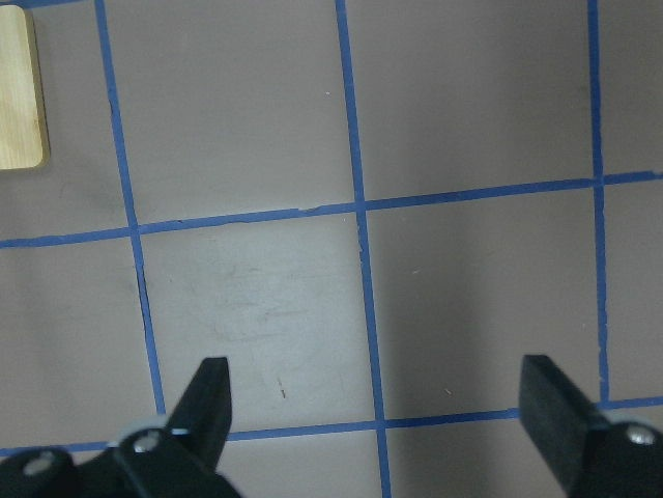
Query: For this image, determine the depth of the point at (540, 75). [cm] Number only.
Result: 47.5
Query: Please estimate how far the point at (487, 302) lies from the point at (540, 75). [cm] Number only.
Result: 23.3
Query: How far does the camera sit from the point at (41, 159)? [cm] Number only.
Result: 49.7
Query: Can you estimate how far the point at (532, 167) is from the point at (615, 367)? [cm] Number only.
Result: 23.1
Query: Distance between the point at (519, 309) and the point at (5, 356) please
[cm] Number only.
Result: 56.4
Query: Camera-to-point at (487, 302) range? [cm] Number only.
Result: 50.8
